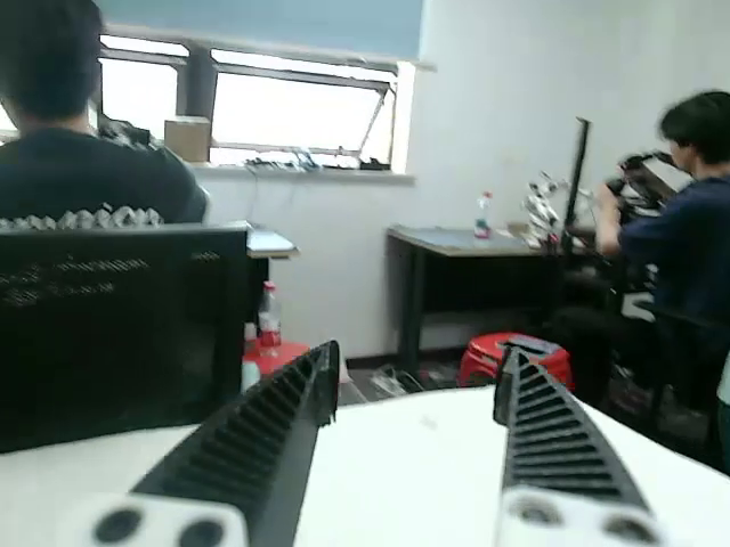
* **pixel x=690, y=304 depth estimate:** 138.3cm
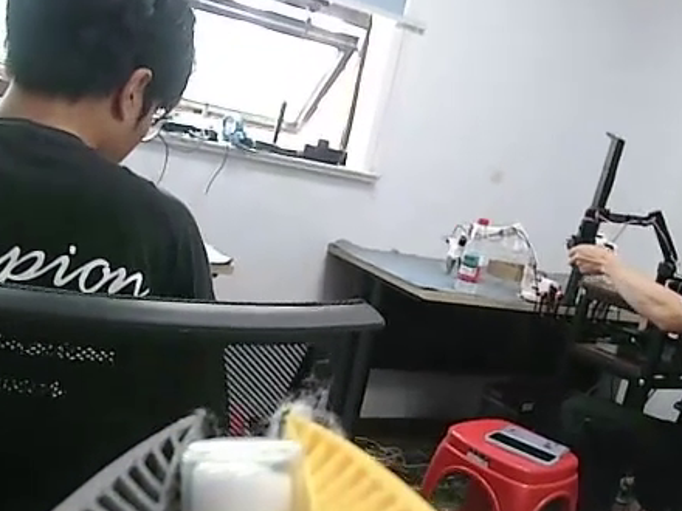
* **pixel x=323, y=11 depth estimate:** 198.9cm
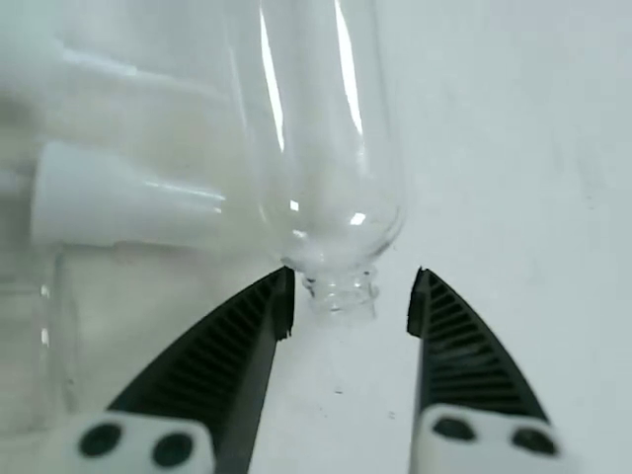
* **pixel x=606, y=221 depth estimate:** 25.4cm
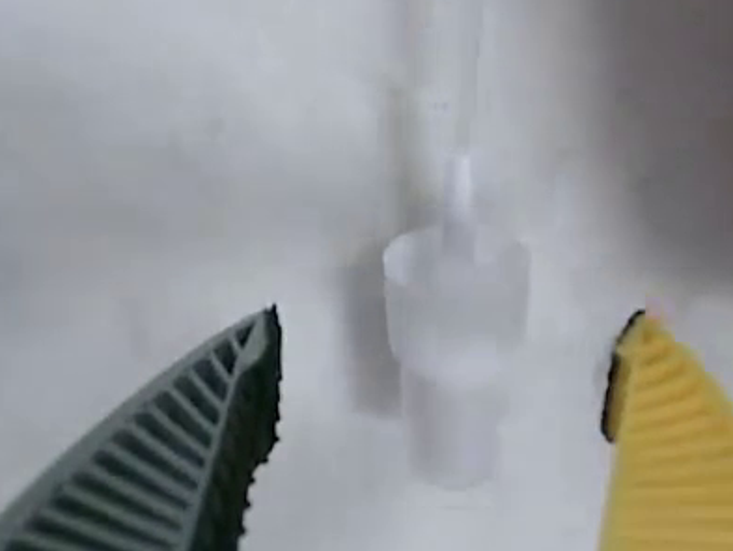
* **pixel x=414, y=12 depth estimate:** 13.5cm
